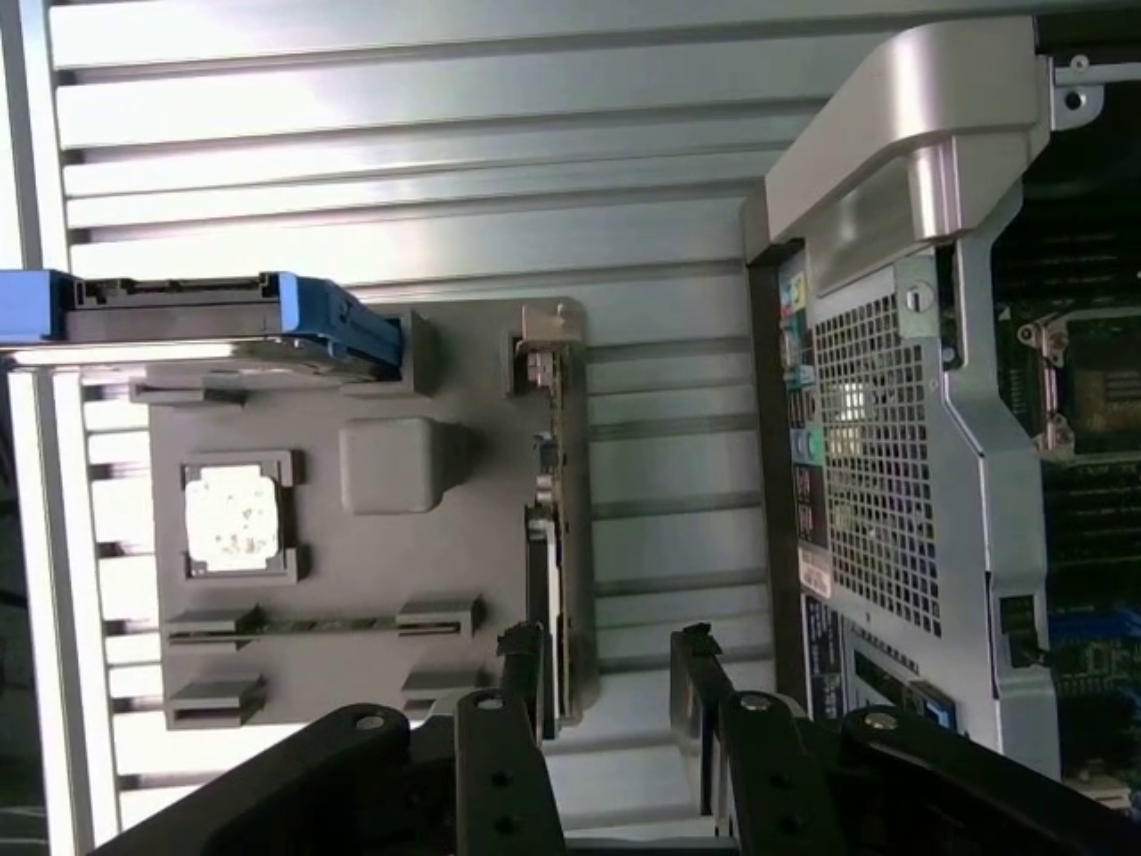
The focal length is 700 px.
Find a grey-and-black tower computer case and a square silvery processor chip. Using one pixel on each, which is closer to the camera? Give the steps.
Grey-and-black tower computer case: pixel (945, 232), depth ≈ 19.6 cm
Square silvery processor chip: pixel (232, 500), depth ≈ 33.3 cm
Comparison: 19.6 < 33.3
Closer to the camera: grey-and-black tower computer case
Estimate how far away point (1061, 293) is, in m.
0.338
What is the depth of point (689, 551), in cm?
35.7
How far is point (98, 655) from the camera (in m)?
0.357
